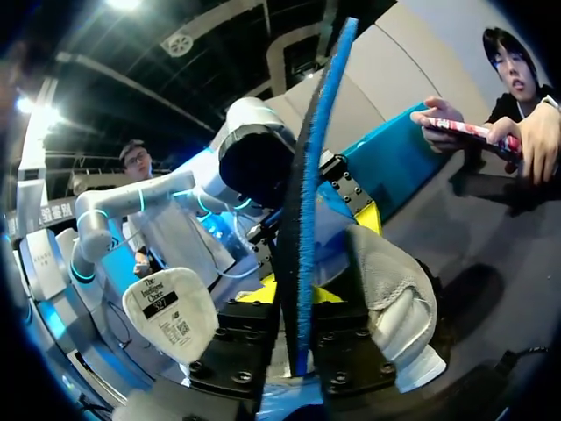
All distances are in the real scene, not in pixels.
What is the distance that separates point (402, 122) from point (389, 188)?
144 millimetres

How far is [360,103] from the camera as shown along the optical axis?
70.83 inches

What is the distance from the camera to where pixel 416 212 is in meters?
0.258

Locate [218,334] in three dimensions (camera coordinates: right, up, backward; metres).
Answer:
(-0.033, -0.053, -0.065)

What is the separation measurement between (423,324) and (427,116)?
26.8 cm

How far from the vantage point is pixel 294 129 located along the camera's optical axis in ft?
6.198

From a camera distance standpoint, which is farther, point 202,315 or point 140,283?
point 202,315

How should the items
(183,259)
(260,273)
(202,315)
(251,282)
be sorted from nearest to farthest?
(202,315) → (260,273) → (251,282) → (183,259)

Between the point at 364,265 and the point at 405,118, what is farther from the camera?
the point at 405,118

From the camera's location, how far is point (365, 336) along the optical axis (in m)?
0.061

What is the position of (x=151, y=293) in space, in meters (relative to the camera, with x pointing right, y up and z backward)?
(-0.110, -0.060, -0.102)

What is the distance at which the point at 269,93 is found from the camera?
4619 mm

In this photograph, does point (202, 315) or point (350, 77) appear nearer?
point (202, 315)

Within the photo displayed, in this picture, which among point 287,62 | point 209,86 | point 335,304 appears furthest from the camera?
point 287,62

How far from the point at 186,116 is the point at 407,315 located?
562.3 cm

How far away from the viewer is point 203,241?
36.20 inches

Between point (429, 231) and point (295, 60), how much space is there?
5.591 metres

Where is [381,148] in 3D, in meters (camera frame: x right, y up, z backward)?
(0.163, 0.123, -0.296)

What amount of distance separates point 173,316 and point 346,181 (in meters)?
0.196

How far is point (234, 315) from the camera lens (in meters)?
0.073

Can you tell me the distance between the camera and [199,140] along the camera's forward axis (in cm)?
504.9

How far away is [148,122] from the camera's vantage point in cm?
314.4

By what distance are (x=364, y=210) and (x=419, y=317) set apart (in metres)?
0.100
